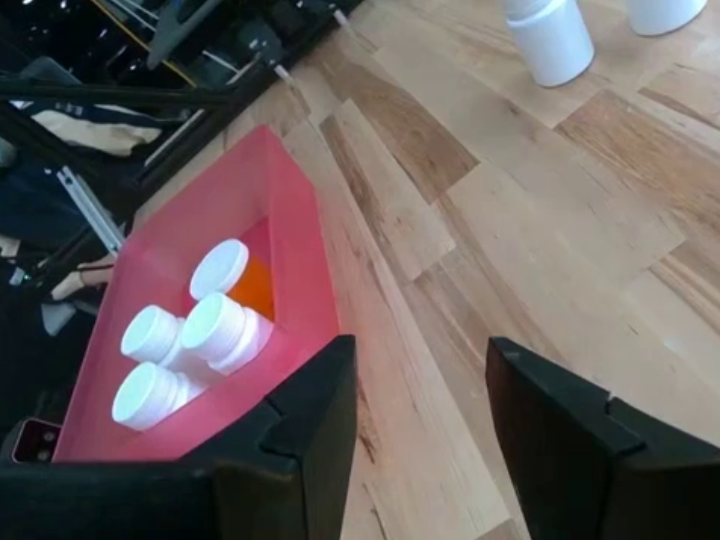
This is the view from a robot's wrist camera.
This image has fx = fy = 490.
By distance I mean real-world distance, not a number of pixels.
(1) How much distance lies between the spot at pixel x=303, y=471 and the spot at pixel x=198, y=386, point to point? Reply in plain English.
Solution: My estimate is 26.1cm.
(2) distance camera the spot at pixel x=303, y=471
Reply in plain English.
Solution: Around 6.1cm.
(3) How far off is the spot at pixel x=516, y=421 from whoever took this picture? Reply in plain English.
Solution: 8.5cm or so.
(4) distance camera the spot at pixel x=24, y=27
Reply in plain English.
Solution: I'd estimate 303.0cm.
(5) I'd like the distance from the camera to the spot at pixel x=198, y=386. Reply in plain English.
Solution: Roughly 30.2cm from the viewpoint.
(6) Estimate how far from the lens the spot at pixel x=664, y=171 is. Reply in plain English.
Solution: About 23.2cm.
